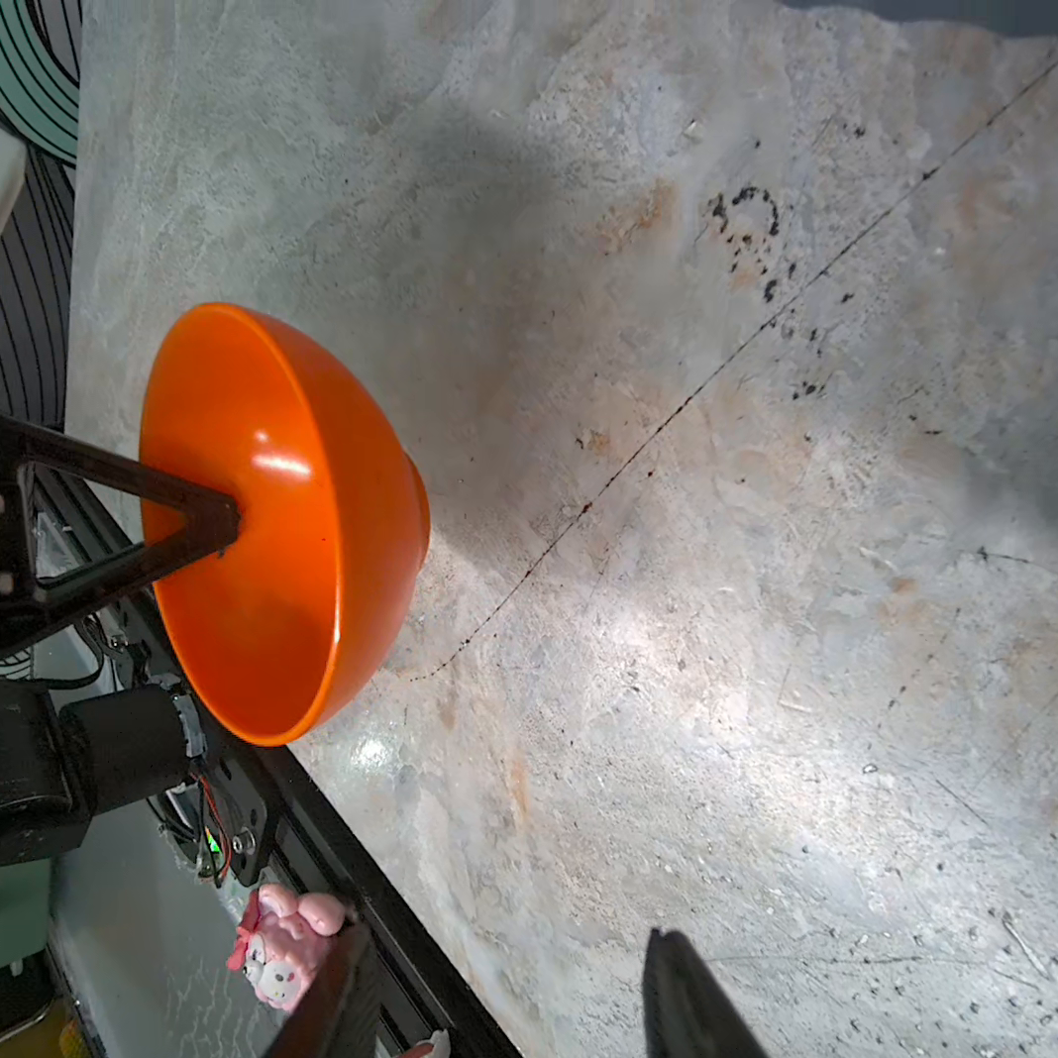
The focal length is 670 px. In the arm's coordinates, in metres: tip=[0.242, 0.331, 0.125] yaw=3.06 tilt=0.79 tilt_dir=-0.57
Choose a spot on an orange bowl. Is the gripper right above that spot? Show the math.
Orange bowl: pixel (264, 423)
Where the gripper would land: (789, 740)
Error right in the picture ≈ -0.151 m
Error up in the picture ≈ 0.084 m
Picture right, in the arm's axes = (cos(yaw), sin(yaw)) = (cos(3.06), sin(3.06)) = (-0.997, 0.082)
Picture up, in the arm's axes = (-sin(yaw), cos(yaw)) = (-0.082, -0.997)
Move = error right × picture right + error up × picture up = -0.151 × (-0.997, 0.082) + 0.084 × (-0.082, -0.997) = (0.144, -0.096) m
Goal = tip + move = (0.242, 0.331) + (0.144, -0.096) = (0.386, 0.235) m
Length of the move = √(0.144² + (-0.096)²) = 0.173 m
Lined up (within 0.02 m)? 0.173 ≥ 0.02, so no
